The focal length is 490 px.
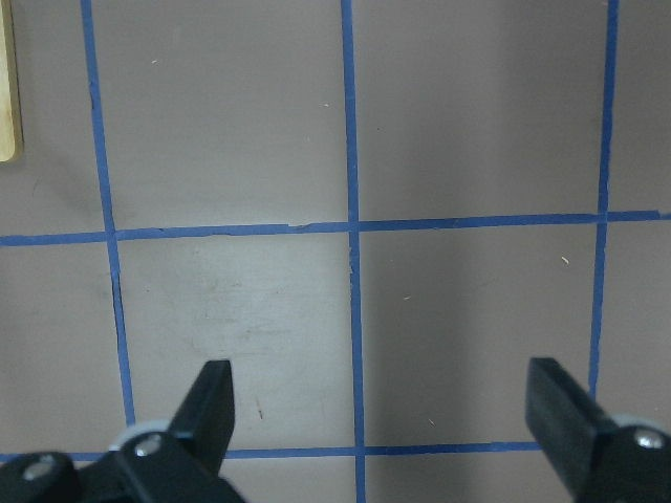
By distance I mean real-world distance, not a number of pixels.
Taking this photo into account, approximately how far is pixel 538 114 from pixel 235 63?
11.25 inches

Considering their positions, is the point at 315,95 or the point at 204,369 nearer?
the point at 204,369

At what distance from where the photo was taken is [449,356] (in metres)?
0.496

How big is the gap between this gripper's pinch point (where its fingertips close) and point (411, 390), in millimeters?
364

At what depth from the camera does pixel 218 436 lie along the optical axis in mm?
128

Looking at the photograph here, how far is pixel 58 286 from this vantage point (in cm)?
49.2

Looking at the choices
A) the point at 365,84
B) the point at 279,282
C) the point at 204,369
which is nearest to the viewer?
the point at 204,369

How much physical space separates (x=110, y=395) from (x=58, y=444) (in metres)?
0.083

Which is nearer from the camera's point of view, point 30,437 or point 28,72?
point 28,72

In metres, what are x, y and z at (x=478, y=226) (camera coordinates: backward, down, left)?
(-0.475, -0.022, -0.130)

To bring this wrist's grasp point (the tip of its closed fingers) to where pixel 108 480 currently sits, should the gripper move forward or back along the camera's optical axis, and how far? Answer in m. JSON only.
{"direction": "back", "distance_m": 0.065}

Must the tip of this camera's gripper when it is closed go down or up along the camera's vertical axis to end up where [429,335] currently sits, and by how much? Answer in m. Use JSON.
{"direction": "down", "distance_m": 0.048}

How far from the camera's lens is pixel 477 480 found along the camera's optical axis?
517 millimetres

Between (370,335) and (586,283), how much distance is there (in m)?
0.218

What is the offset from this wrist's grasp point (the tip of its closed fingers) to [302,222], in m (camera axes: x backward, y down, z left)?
(-0.319, -0.065, 0.052)

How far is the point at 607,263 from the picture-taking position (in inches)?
18.80

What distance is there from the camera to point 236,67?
0.456 metres

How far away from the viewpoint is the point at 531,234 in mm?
475

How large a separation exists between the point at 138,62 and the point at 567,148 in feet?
1.343

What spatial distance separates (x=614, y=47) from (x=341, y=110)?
256 mm

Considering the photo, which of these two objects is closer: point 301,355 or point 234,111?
point 234,111

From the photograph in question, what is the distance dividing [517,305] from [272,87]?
0.317 m

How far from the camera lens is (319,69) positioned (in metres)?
0.455

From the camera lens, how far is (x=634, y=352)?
491 millimetres

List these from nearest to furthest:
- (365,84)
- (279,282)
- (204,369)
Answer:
(204,369), (365,84), (279,282)

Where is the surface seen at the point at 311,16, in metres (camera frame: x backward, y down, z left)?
(-0.448, -0.213, 0.029)

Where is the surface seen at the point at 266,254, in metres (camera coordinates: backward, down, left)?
(-0.483, 0.004, 0.076)
